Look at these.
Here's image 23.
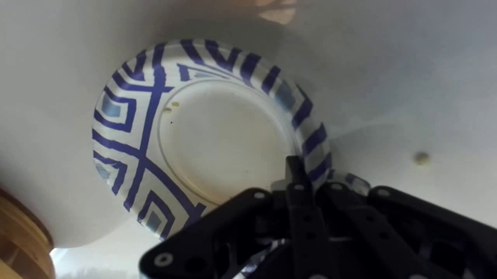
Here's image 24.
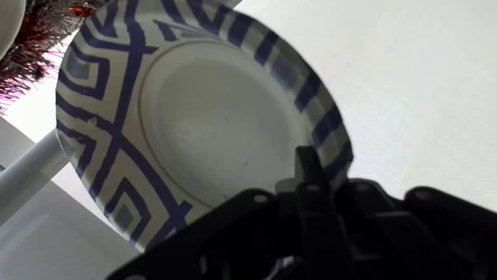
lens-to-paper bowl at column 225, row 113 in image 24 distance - 19.8 cm.
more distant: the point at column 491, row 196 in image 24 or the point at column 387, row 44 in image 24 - The point at column 387, row 44 in image 24.
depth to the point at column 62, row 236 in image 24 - 49.0 cm.
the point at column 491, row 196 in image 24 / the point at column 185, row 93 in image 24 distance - 54.1 cm.
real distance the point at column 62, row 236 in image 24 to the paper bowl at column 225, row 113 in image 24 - 39.4 cm.
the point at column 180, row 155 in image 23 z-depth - 21.1 cm.
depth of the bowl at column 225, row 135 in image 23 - 19.3 cm.
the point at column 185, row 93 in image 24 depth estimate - 19.9 cm.
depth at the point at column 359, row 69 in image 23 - 14.4 cm.
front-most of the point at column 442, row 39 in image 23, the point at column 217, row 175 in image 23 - The point at column 442, row 39 in image 23.
